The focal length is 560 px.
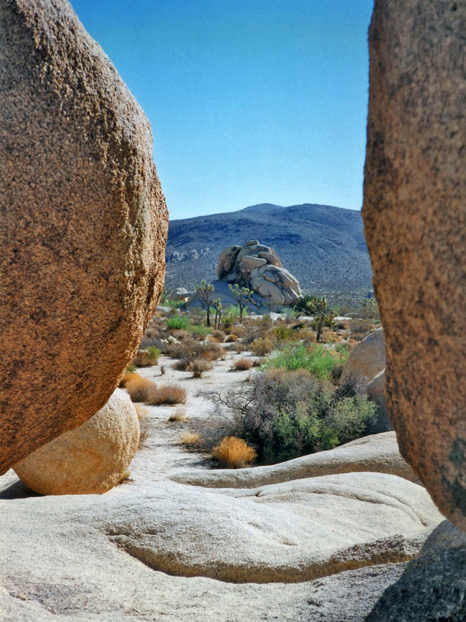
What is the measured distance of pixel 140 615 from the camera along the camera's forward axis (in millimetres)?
2963

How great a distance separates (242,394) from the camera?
1291 cm

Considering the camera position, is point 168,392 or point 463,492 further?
point 168,392

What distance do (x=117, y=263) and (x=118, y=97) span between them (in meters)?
0.73

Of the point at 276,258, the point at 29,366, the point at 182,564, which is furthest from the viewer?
the point at 276,258

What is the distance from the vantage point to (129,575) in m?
3.55

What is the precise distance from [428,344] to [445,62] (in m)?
0.88

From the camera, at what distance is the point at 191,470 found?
360 inches

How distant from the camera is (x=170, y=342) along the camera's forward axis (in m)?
24.8

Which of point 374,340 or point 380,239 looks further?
point 374,340

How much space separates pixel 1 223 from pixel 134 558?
2644 mm

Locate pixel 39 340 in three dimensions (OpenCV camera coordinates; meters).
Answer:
(-0.80, 0.12, 2.30)

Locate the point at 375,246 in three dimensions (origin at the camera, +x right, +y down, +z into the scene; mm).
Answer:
(509, -231, 1999)

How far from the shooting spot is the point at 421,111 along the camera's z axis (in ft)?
5.82

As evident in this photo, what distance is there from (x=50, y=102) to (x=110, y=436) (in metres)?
5.23

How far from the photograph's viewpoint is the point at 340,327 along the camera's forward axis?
36.1 metres

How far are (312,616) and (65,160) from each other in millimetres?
2353

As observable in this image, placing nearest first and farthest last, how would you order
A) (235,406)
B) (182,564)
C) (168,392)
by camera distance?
(182,564) → (235,406) → (168,392)

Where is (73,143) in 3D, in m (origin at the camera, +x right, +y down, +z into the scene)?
(-0.63, -0.66, 2.20)

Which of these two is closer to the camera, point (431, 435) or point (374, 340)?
point (431, 435)

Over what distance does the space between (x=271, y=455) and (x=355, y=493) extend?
4.26m

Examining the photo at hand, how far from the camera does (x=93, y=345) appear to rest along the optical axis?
247 cm

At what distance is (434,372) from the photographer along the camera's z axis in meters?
1.83
